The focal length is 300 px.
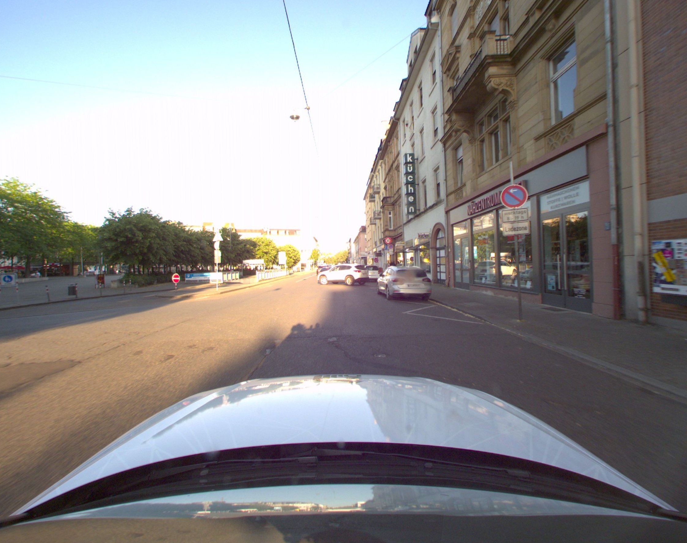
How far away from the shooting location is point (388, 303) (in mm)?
11694

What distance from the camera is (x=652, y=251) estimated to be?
6.15m

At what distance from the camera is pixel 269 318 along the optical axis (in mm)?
8377

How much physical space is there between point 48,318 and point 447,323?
13.6 metres

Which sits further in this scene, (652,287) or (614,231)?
(614,231)

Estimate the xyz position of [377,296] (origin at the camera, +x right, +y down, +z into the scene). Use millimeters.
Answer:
(1589, 1150, 14260)

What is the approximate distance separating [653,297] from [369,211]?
57.0 metres

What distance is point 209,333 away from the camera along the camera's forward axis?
6.65 meters

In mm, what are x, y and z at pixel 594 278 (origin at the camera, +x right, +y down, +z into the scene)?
(6360, 177, 7783)

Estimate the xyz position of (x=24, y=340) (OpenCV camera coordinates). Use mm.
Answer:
(-7278, 1552, 6531)

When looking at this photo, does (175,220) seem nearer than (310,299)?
No

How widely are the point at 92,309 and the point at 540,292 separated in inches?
724

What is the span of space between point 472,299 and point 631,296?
5.08 meters

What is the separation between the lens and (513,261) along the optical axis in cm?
1407

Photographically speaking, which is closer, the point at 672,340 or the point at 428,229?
the point at 672,340

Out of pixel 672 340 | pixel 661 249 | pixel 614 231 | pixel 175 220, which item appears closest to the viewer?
pixel 672 340

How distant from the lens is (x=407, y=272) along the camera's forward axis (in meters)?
12.3

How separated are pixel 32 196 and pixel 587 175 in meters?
57.6

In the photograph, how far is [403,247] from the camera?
29405 mm

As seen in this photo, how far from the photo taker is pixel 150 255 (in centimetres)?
2662

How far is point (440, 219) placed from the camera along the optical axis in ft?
62.4

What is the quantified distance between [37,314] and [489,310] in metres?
17.7

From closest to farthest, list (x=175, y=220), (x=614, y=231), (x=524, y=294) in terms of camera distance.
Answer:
(x=614, y=231)
(x=524, y=294)
(x=175, y=220)
